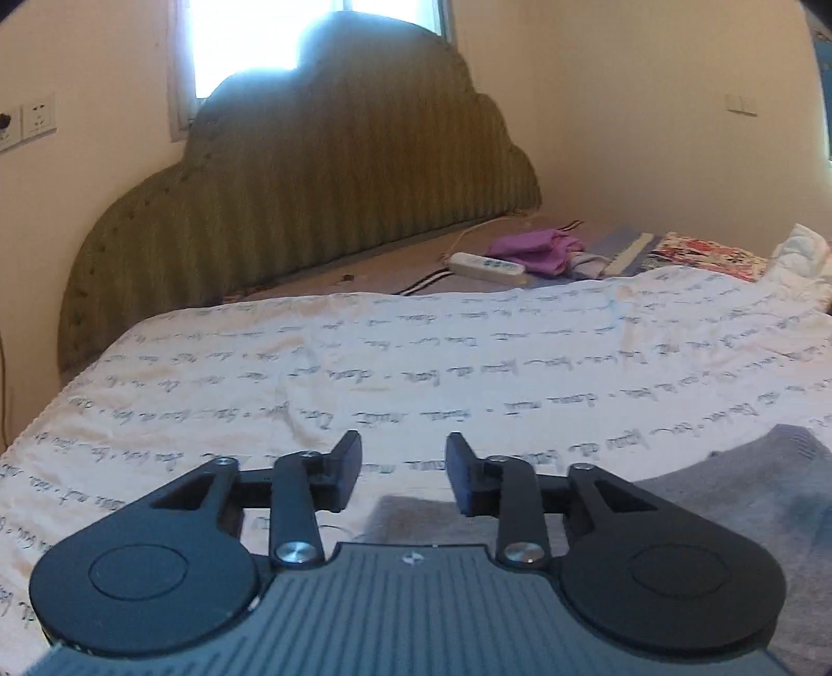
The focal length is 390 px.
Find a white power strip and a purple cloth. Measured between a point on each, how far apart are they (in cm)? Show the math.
White power strip: at (485, 265), depth: about 81.9 cm
Purple cloth: at (535, 249), depth: about 86.1 cm
Difference in the image plane: about 14.3 cm
Depth difference = 86.1 - 81.9 = 4.2 cm
Total distance = sqrt(difference in the image plane^2 + depth difference^2) = sqrt(14.3^2 + 4.2^2) = 14.9 cm
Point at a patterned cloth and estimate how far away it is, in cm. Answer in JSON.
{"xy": [706, 255], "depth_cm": 89.7}
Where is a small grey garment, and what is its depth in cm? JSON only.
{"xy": [727, 499], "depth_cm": 20.1}
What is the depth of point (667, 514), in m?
0.063
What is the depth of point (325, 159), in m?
0.897
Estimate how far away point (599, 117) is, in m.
1.555
